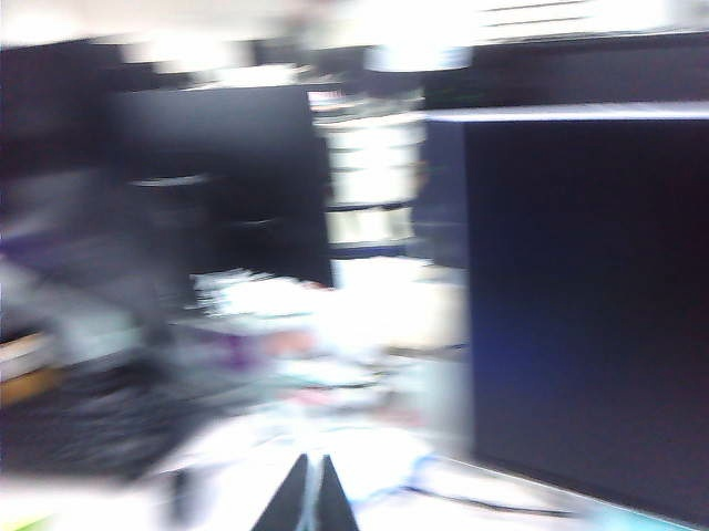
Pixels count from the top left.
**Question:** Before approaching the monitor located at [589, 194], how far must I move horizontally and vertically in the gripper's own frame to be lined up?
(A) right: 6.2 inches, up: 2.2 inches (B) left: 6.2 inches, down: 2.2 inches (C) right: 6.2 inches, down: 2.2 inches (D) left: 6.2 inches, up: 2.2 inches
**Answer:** (C)

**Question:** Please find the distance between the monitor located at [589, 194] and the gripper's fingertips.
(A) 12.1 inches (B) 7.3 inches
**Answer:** (A)

